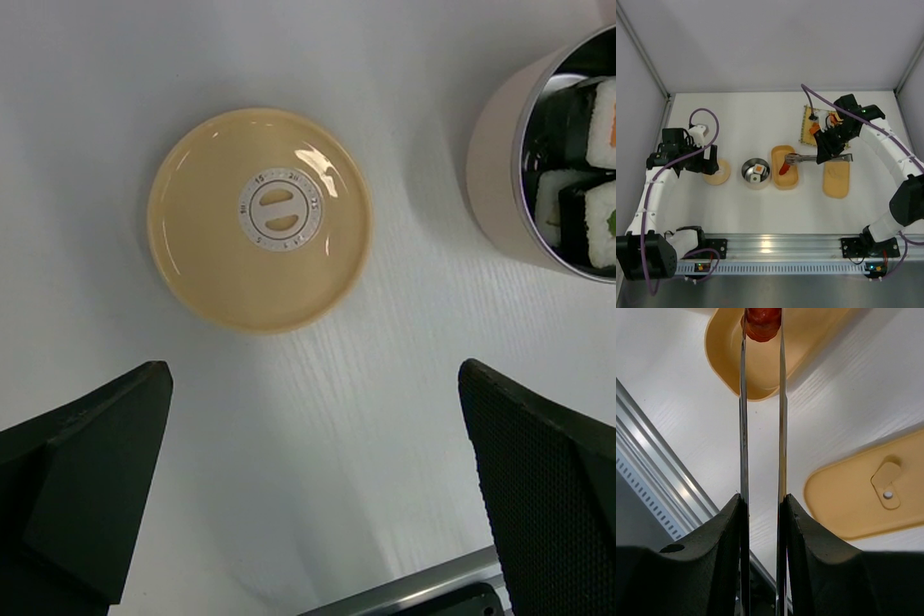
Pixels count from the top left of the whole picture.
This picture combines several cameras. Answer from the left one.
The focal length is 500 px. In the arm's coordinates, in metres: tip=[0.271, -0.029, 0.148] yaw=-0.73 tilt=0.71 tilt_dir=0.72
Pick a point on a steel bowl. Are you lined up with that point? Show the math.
Steel bowl: at (492, 154)
Where the gripper would land if lowered straight down: (288, 306)
Error right in the picture ~ 0.098 m
Error up in the picture ~ 0.077 m
Picture right, in the arm's axes = (cos(yaw), sin(yaw)) = (cos(-0.73), sin(-0.73)) = (0.745, -0.667)
Picture up, in the arm's axes = (-sin(yaw), cos(yaw)) = (0.667, 0.745)
Move = error right * picture right + error up * picture up = 0.098 * (0.745, -0.667) + 0.077 * (0.667, 0.745) = (0.124, -0.008) m
New position = tip + move = (0.271, -0.029) + (0.124, -0.008) = (0.395, -0.037) m
Distance to move = sqrt(0.124**2 + (-0.008)**2) = 0.124 m
Lined up (within 0.02 m)? 0.124 >= 0.02, so no
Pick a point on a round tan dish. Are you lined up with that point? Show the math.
Round tan dish: at (259, 219)
Where the gripper would land if lowered straight down: (288, 306)
Error right in the picture ~ -0.015 m
Error up in the picture ~ 0.047 m
Picture right, in the arm's axes = (cos(yaw), sin(yaw)) = (cos(-0.73), sin(-0.73)) = (0.745, -0.667)
Picture up, in the arm's axes = (-sin(yaw), cos(yaw)) = (0.667, 0.745)
Move = error right * picture right + error up * picture up = -0.015 * (0.745, -0.667) + 0.047 * (0.667, 0.745) = (0.020, 0.045) m
New position = tip + move = (0.271, -0.029) + (0.020, 0.045) = (0.291, 0.016) m
Distance to move = sqrt(0.020**2 + 0.045**2) = 0.049 m
Lined up (within 0.02 m)? 0.049 >= 0.02, so no
